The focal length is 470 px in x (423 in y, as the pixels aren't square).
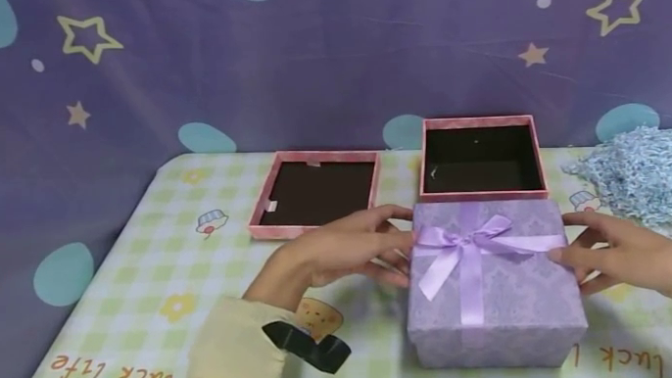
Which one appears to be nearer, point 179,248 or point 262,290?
point 262,290

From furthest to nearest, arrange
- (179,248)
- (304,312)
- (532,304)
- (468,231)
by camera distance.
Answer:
(179,248)
(304,312)
(468,231)
(532,304)

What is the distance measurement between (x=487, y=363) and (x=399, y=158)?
0.357 meters

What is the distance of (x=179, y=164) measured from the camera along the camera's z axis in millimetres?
775

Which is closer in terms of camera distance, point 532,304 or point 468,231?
point 532,304

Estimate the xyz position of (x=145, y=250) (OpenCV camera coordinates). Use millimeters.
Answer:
(-243, 89, 671)

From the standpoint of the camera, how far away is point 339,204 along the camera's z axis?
696 millimetres

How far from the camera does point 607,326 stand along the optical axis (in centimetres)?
45.9

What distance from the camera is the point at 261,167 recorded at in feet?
2.415

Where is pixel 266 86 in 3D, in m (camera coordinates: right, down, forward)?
(-0.090, -0.151, 0.647)

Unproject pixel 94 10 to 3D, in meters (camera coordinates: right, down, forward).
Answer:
(-0.272, -0.229, 0.595)

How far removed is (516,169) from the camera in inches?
24.28

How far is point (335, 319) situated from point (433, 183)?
24.8cm

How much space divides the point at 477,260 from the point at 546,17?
0.319 m

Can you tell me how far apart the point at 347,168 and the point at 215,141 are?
0.207 meters

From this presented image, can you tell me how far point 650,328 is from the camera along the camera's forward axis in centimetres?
44.8

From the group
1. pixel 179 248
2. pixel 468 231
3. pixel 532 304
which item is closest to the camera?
pixel 532 304

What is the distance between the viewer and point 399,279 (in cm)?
45.6

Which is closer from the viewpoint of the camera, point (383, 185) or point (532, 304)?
point (532, 304)

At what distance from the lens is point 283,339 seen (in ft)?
1.206

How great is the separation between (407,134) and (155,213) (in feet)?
1.235

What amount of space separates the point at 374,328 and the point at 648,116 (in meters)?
0.488

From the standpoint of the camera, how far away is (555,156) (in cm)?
62.9
